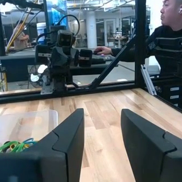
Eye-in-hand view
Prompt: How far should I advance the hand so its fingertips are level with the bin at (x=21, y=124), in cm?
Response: 25.8 cm.

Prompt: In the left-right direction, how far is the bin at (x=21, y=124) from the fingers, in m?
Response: 0.165 m left.

